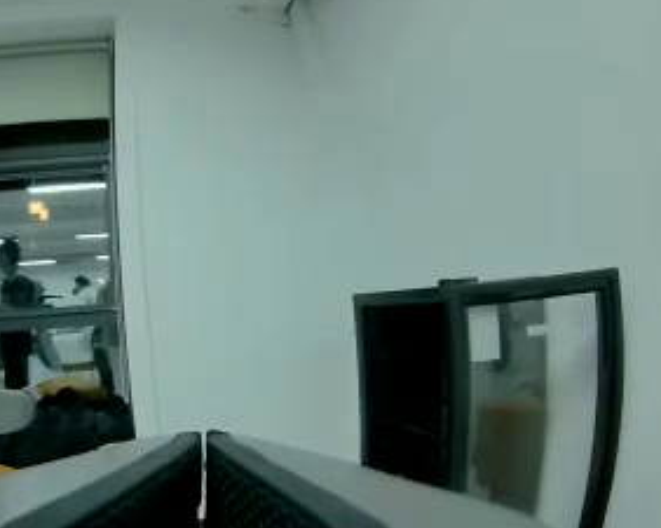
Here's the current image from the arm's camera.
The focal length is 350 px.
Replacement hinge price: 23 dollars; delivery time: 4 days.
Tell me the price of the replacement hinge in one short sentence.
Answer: The replacement hinge costs 23 dollars.
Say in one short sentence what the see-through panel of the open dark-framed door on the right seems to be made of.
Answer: It seems to be made of glass or clear plastic.
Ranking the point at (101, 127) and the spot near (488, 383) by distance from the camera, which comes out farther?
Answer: The point at (101, 127) is the more distant one.
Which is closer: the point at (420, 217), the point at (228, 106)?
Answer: The point at (420, 217), I think.
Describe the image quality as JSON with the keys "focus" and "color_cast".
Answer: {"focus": "slightly blurry", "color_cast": "greenish-blue"}
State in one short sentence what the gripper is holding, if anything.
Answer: The gripper does not appear to be holding anything.
